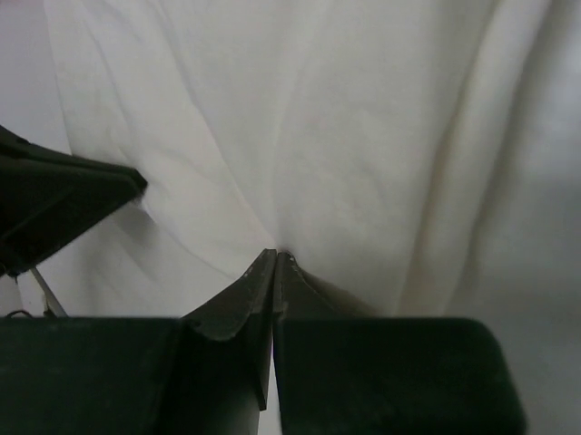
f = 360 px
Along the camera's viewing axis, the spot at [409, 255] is 116 mm out.
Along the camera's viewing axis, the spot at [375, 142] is 113 mm out.
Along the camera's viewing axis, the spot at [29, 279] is 639 mm out.
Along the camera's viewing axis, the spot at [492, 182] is 97 mm out.
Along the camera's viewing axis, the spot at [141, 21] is 193 mm out.
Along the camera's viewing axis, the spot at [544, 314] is 95 mm out.
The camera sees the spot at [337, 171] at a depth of 125 mm.
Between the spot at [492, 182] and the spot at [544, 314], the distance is 39 mm.
